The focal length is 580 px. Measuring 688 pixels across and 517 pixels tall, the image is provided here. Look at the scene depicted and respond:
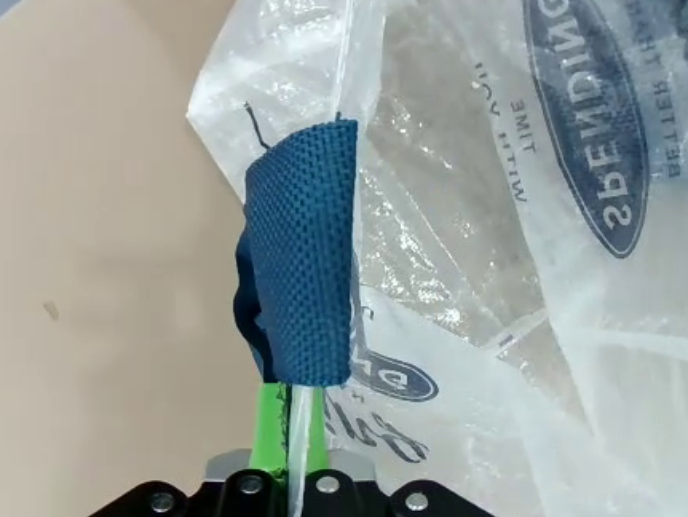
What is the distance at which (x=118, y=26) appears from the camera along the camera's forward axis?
0.33 metres

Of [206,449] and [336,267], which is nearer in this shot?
[336,267]

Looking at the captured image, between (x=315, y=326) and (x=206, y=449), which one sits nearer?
(x=315, y=326)

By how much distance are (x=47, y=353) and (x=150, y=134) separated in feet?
0.51

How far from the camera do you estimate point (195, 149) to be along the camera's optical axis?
1.121ft

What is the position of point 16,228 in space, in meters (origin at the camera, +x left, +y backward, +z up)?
(0.209, -0.329, 0.018)

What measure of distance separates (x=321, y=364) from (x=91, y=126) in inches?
11.77

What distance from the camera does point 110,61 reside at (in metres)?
0.33

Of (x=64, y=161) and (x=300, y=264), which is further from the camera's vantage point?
(x=64, y=161)

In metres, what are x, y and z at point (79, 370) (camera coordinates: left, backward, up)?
(0.167, -0.337, -0.073)

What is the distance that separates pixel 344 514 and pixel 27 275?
314mm

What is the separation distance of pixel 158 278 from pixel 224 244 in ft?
0.15

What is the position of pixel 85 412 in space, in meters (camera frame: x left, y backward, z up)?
(0.165, -0.338, -0.100)

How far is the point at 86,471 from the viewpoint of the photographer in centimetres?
33.9

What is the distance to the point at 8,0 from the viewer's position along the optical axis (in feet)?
3.65

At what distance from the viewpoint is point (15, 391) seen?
33.2 centimetres

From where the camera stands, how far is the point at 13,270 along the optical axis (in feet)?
1.08

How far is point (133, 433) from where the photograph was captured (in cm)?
34.3

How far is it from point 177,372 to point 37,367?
9.5 cm

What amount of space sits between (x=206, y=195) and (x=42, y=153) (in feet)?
0.37

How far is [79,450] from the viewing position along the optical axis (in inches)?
13.32
